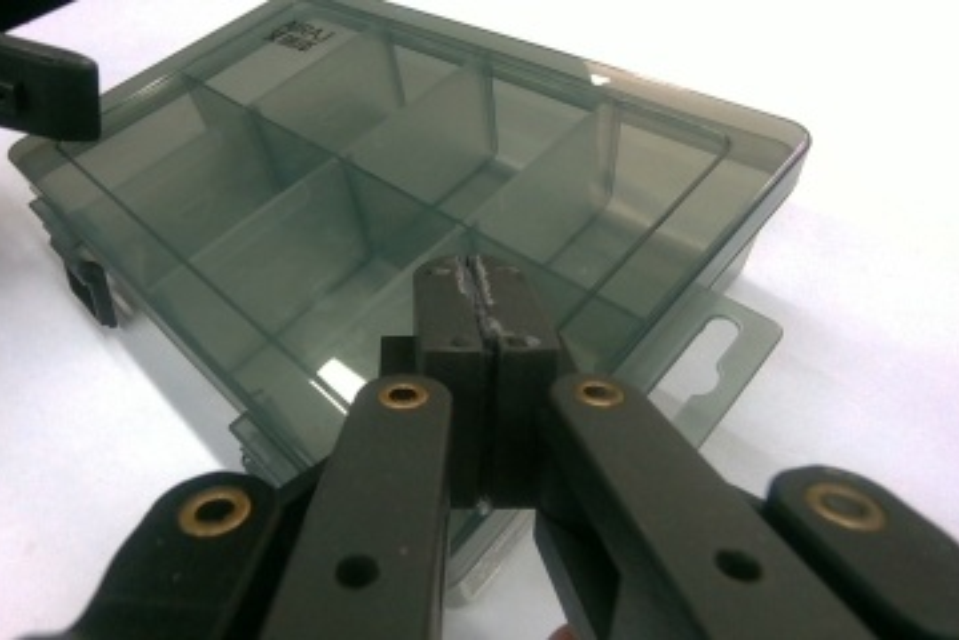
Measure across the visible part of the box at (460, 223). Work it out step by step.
Physical span ≈ 20.1 cm
Opposite edges: (64, 262), (785, 192)
Span in the image = √((785 − 64)² + (262 − 192)²) = 724 px
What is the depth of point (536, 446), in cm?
8.0
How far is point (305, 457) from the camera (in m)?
0.106
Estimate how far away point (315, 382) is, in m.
0.120
